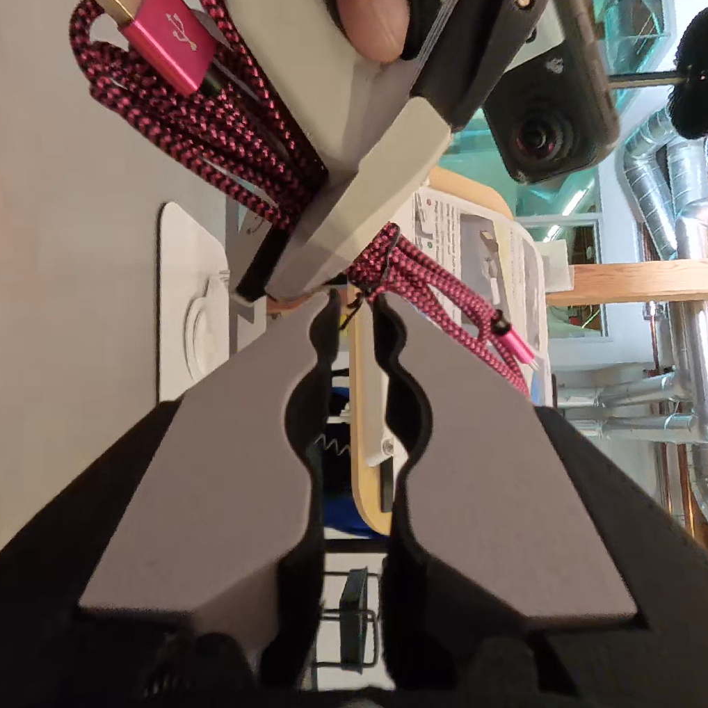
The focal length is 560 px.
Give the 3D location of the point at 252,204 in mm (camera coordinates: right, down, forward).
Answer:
(-24, -35, 131)

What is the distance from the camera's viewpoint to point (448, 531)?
73mm

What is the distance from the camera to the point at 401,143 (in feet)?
0.413

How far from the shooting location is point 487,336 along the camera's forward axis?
177mm

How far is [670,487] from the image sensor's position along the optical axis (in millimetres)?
4248

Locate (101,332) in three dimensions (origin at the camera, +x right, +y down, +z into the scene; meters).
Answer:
(-0.162, -0.014, 0.360)

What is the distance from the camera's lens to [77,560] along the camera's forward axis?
6.9 centimetres

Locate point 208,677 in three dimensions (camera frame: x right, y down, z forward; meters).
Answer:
(-0.015, 0.033, 0.057)

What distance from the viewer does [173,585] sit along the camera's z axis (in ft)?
0.217

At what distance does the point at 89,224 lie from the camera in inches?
13.80

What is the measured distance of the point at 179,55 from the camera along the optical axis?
0.111 metres

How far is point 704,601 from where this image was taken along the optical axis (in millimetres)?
65
